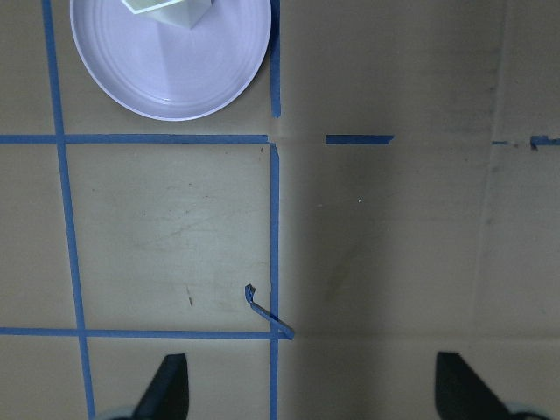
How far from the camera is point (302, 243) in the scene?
0.476 metres

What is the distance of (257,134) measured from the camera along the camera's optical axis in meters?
0.448

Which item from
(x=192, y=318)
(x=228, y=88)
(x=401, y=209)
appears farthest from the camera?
(x=192, y=318)

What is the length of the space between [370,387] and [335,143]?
314 millimetres

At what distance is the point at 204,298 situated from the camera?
495mm

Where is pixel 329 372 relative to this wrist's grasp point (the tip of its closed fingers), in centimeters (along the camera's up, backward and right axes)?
(-14.9, -35.4, 4.6)

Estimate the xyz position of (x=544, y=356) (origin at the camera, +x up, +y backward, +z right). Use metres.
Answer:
(-0.184, -0.503, 0.326)

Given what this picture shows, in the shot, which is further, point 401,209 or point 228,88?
point 401,209

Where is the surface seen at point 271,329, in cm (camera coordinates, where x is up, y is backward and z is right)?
(-14.9, -50.2, -1.5)

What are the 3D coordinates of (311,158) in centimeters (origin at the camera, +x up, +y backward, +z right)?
(5.7, -45.3, 3.1)

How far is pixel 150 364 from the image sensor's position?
20.32 inches

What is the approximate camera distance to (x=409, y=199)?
0.461m

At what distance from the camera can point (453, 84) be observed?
1.417 feet

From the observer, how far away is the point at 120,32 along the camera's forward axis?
1.379ft

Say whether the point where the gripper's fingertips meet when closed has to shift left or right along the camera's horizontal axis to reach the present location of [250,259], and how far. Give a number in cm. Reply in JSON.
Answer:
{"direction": "left", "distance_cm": 5.1}

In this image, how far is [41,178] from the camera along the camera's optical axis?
1.523 ft

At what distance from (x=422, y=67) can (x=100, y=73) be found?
1.105ft

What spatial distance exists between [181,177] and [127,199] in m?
0.069

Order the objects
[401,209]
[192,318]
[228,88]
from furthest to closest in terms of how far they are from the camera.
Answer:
[192,318] → [401,209] → [228,88]

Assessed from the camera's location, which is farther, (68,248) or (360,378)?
(360,378)

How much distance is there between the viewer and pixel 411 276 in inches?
18.98

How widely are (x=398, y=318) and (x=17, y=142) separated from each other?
0.490m

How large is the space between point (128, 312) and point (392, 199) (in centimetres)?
34.8

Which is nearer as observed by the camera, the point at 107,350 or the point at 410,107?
the point at 410,107

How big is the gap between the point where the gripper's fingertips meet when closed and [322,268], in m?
0.324

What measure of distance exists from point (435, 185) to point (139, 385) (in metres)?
0.445

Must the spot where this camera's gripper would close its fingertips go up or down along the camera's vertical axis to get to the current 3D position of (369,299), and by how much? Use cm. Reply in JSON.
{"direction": "down", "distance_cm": 5.1}
